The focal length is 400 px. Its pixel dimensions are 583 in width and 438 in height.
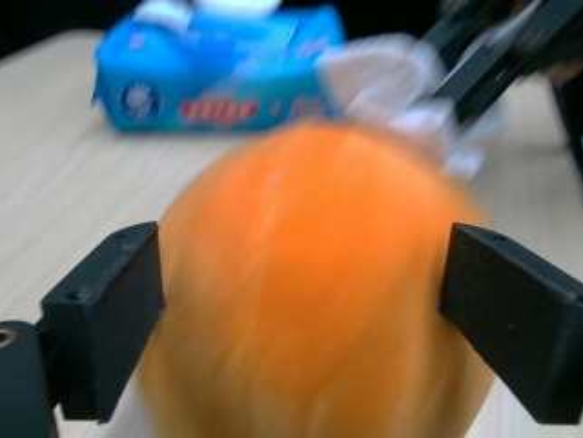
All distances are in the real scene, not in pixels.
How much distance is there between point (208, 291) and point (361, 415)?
39 mm

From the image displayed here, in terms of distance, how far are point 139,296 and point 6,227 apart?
0.224 m

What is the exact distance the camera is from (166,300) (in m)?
0.087

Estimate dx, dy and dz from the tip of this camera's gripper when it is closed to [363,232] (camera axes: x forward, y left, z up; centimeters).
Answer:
(-2.3, -1.7, -0.7)

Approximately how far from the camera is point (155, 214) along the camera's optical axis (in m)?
0.248

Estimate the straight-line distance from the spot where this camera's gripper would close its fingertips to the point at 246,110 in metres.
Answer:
0.210

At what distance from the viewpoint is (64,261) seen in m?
0.219

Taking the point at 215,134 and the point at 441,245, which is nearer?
the point at 441,245

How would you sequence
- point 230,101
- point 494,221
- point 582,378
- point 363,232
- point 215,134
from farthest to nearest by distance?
point 215,134 > point 230,101 > point 494,221 > point 363,232 > point 582,378

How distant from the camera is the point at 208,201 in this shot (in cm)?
9.1

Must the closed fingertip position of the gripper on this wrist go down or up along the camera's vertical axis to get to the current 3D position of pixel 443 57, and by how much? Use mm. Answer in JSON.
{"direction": "up", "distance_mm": 60}

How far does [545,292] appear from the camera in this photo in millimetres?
66

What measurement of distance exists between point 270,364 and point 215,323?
0.54 inches

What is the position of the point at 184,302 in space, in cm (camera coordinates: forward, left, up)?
(8.4, 2.3, -1.8)

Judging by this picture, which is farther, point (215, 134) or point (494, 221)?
point (215, 134)

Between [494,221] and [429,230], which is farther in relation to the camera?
[494,221]

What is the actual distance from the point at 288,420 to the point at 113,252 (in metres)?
0.046

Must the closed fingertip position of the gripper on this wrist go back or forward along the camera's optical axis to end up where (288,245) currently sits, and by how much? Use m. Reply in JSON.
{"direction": "back", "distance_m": 0.028}

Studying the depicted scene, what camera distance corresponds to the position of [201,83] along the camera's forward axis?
0.945ft

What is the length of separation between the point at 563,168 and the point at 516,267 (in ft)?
0.853

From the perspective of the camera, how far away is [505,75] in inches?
5.74

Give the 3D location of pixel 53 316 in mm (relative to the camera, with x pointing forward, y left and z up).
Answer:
(58, 37, -15)

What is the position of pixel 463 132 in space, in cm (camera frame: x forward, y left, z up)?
(14.9, -6.3, 3.2)

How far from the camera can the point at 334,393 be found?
77mm

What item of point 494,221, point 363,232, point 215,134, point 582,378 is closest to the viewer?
point 582,378

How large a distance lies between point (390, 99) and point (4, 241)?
0.236 metres

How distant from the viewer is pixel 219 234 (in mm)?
85
